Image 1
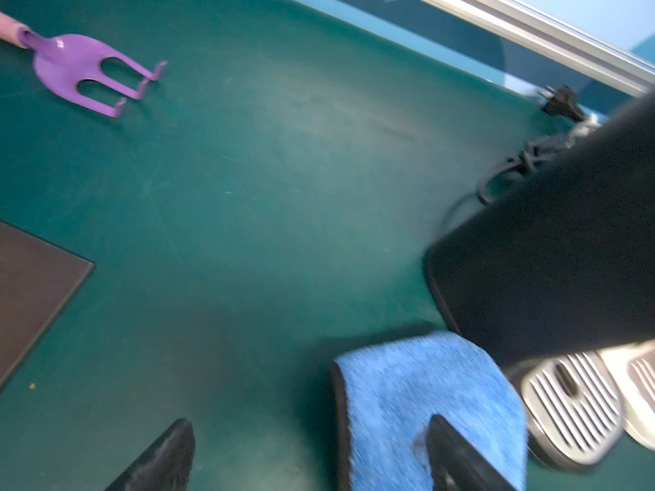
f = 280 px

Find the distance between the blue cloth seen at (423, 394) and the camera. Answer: 16.7 centimetres
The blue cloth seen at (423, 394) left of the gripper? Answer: No
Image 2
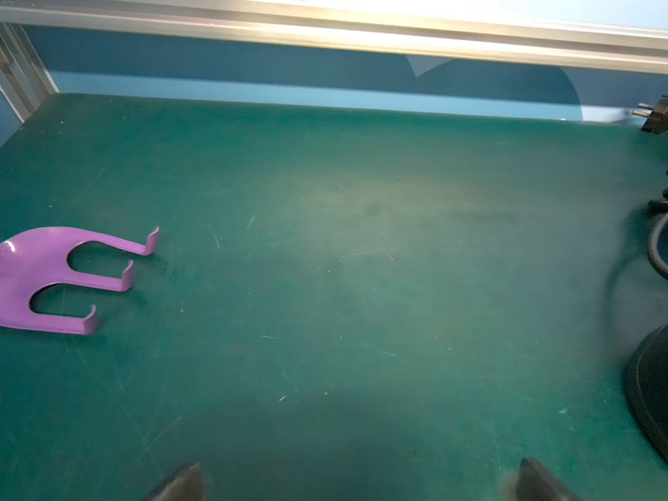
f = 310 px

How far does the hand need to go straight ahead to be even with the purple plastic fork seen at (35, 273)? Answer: 10.1 centimetres
